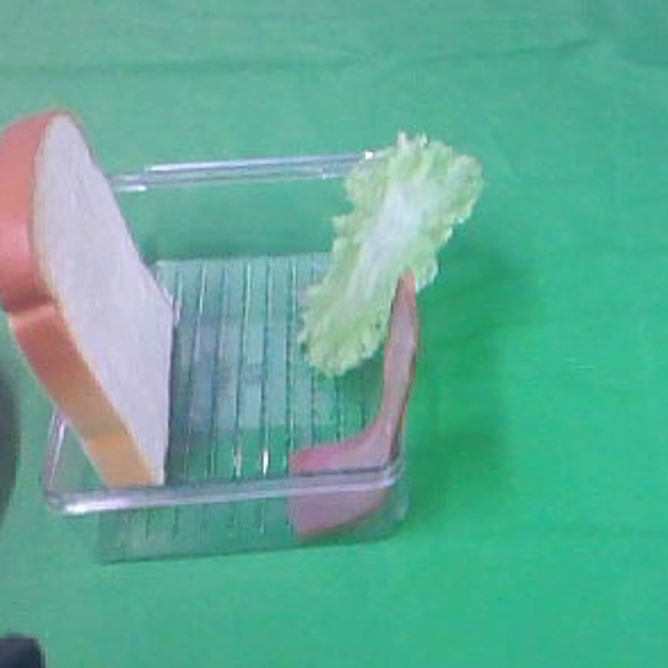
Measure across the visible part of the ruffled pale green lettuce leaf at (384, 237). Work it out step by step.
Real size ≈ 11.2 cm
Opposite edges: (311, 365), (438, 144)
Apparent size = √((438 − 311)² + (365 − 144)²) = 255 px
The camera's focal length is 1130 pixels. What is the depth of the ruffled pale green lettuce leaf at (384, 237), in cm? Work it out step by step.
Distance = focal length × real size / apparent size = 1130 × 11.2 / 255 = 49.6 cm
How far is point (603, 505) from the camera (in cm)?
46.1
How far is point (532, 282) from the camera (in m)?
0.547
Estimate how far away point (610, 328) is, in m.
0.526
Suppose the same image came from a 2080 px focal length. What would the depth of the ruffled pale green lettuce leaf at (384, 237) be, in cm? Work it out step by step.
Distance = focal length × real size / apparent size = 2080 × 11.2 / 255 = 91.4 cm
